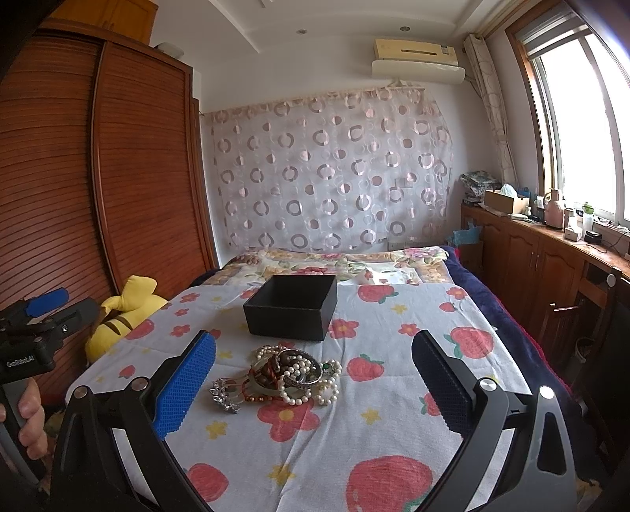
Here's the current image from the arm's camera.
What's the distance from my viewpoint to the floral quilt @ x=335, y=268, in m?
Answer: About 1.377 m from the camera.
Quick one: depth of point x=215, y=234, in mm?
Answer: Looks like 2436 mm.
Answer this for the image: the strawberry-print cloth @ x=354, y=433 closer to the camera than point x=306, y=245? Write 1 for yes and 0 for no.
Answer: 1
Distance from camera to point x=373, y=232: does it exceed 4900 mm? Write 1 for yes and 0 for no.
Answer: 0
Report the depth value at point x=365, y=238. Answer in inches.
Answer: Somewhere near 88.1 in.
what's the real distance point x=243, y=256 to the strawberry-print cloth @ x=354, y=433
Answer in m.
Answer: Best guess: 1.491 m.
